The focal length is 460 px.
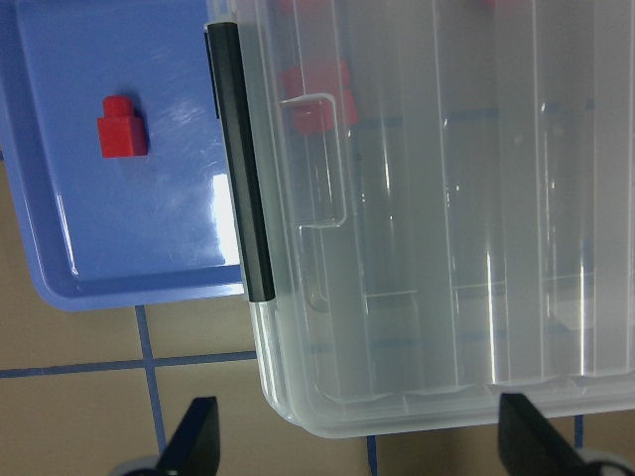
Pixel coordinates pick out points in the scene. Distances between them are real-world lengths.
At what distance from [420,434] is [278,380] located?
27.5 centimetres

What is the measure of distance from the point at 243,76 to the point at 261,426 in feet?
1.297

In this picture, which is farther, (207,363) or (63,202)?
(207,363)

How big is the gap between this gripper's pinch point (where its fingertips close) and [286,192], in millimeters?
167

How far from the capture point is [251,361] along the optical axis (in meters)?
0.506

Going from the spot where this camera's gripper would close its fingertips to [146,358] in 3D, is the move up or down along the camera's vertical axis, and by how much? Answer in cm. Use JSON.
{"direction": "down", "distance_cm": 7.3}

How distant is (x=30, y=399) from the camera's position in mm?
516

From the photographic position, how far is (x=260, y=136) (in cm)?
28.7

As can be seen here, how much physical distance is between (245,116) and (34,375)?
42.0 centimetres

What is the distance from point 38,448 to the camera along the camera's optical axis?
52.9cm

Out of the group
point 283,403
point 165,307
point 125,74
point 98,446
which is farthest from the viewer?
point 98,446

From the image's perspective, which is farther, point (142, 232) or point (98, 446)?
point (98, 446)

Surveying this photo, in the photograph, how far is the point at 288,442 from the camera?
1.727 ft

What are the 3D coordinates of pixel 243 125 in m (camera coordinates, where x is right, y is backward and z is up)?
(-0.047, -0.284, 0.071)

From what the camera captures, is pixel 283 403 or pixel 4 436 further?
pixel 4 436

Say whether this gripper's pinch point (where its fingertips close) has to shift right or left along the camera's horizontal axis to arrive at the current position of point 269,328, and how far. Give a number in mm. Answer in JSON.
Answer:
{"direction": "left", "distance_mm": 47}

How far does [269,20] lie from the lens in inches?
11.11

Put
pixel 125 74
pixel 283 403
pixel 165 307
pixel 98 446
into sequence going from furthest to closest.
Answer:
pixel 98 446 > pixel 165 307 > pixel 125 74 > pixel 283 403

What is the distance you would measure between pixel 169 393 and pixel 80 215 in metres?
0.215

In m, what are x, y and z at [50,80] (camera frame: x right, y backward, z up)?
(-0.261, -0.444, 0.154)

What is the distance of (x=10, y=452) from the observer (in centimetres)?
53.0

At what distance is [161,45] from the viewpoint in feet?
1.435

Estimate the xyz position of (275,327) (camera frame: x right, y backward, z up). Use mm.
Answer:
(-31, -315, -60)

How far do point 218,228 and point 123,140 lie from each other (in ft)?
0.399

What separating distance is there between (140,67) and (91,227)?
0.168 meters

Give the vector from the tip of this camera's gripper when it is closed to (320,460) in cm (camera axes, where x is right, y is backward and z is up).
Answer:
(-1.1, -37.1, -19.7)

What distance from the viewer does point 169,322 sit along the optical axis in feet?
1.628
